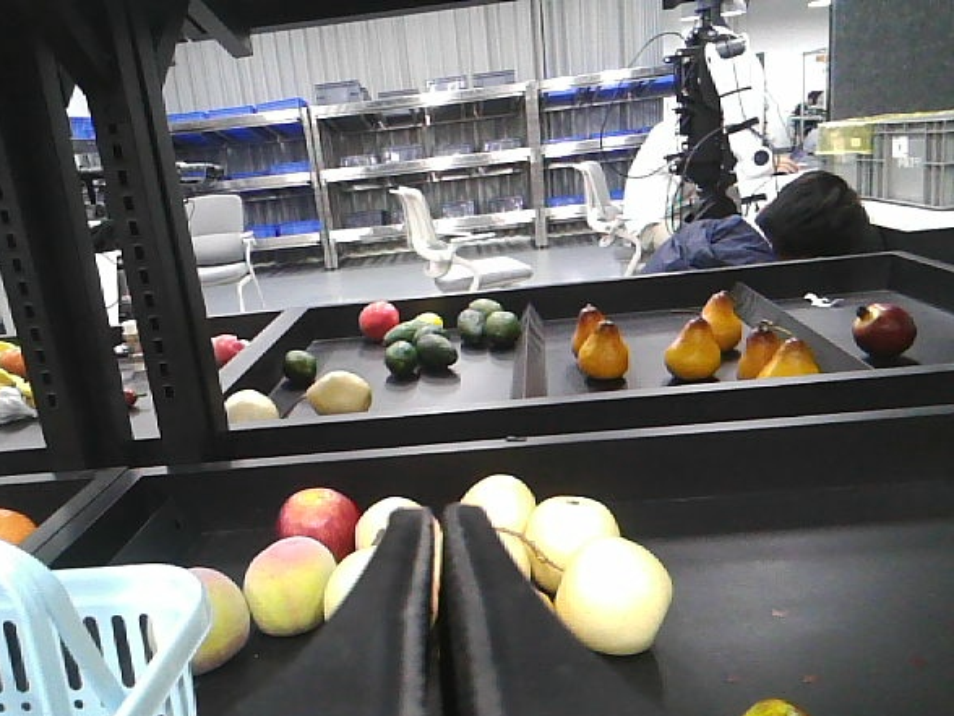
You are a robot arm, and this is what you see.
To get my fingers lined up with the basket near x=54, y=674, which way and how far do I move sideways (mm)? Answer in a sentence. To line the gripper up with the basket near x=54, y=674, it needs to move 148 mm to the left.
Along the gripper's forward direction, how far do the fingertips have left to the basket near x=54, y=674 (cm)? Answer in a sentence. In the gripper's forward direction, the gap from the tips to the basket near x=54, y=674 measures 15.6 cm.
